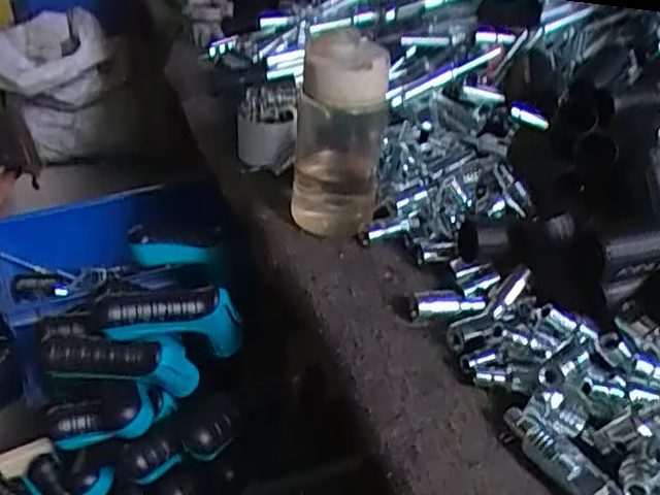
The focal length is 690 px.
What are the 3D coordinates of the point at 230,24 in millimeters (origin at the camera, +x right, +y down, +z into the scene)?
(-139, -313, 971)

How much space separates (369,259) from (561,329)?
167 mm

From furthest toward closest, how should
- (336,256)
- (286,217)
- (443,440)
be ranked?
(286,217) → (336,256) → (443,440)

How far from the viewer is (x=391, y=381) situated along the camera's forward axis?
43.6cm

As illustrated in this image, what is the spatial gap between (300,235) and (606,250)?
24.5 centimetres

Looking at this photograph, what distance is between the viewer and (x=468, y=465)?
38.1cm

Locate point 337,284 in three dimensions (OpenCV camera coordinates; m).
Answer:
(0.006, 0.028, 0.524)

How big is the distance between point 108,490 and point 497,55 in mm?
587

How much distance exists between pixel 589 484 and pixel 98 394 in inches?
19.17

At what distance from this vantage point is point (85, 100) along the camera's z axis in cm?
183.3

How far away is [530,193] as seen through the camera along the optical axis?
532 mm

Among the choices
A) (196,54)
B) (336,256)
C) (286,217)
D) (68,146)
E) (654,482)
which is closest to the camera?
(654,482)

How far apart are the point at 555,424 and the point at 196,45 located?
795mm

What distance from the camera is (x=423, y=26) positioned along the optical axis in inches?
29.33

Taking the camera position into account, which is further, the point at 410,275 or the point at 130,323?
the point at 130,323

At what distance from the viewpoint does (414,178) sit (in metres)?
0.606

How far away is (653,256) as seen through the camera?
1.356 feet

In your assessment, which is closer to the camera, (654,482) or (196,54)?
(654,482)

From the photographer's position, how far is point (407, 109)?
2.255ft

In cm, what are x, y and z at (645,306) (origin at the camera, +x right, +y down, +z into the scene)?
(19.5, 3.7, 42.8)

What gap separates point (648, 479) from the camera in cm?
34.2

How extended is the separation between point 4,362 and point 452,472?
1.142 metres

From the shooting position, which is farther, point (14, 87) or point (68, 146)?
point (68, 146)
